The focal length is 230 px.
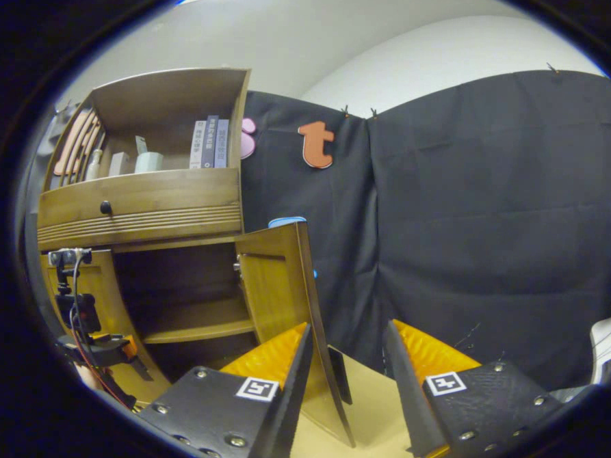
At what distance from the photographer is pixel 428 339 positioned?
94mm

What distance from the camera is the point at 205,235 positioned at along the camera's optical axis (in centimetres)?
39.7

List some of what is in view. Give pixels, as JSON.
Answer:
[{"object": "floor", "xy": [371, 405]}]

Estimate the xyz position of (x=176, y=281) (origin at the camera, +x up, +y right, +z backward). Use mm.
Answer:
(-201, -467, -670)

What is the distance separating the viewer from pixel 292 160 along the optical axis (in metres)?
1.034

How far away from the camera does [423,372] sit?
2.61 inches

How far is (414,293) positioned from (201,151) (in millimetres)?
1042

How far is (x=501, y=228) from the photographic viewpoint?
0.545 m

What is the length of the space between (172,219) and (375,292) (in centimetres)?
97.2

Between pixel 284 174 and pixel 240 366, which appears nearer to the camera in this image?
pixel 240 366

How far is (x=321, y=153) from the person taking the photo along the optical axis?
3.619ft

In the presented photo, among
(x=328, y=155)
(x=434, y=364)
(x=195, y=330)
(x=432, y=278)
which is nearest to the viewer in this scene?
(x=434, y=364)

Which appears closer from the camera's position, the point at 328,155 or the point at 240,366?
the point at 240,366

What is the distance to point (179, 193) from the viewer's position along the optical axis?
38.4cm

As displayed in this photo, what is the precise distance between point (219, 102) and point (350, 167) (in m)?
0.766

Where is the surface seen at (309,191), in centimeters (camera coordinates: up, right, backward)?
(19.9, 1.6, -102.5)

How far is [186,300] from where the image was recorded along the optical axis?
668mm

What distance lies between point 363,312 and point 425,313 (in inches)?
12.21
